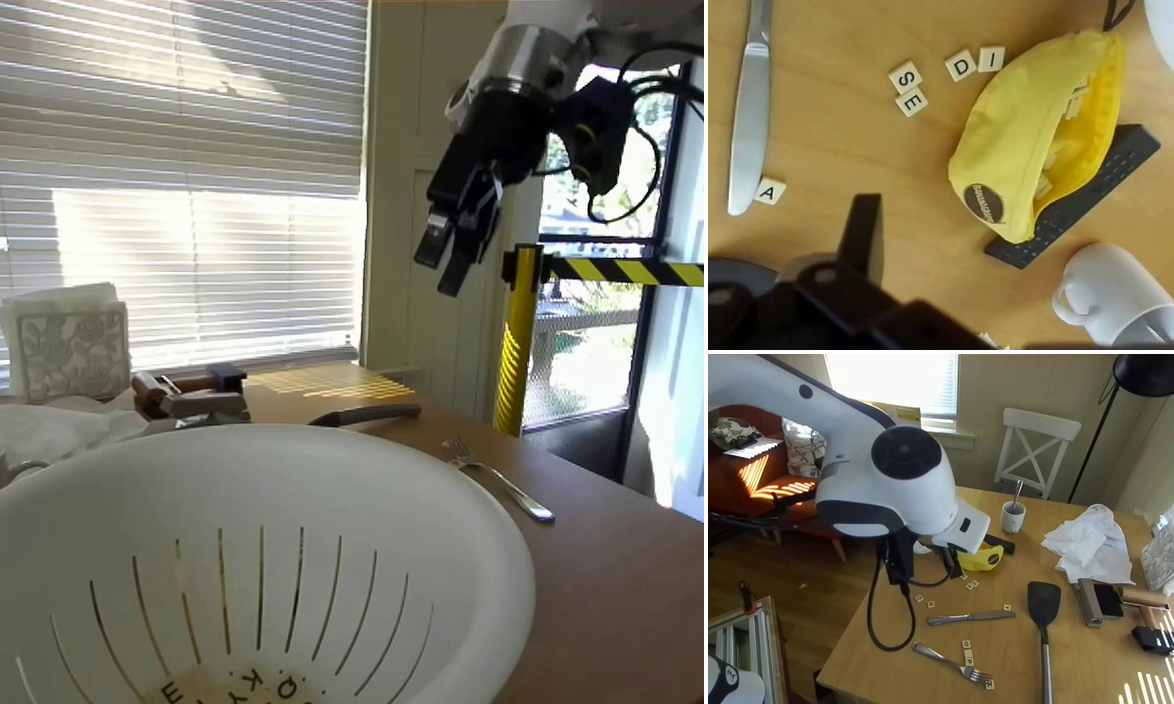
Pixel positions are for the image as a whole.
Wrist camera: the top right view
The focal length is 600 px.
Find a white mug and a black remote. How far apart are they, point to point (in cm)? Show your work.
White mug: pixel (1118, 291), depth ≈ 55.6 cm
Black remote: pixel (1131, 146), depth ≈ 51.9 cm
Offset across the image ≈ 13.5 cm
Depth offset = 55.6 − 51.9 = 3.7 cm
Distance = √(offset across the image² + depth offset²) = √(13.5² + 3.7²) = 14.0 cm
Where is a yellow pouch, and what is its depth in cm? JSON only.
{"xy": [1020, 119], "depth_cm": 42.8}
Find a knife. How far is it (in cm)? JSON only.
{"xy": [759, 37], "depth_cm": 35.9}
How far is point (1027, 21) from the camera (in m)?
0.429
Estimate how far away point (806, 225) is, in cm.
46.1
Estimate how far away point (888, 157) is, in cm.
45.3
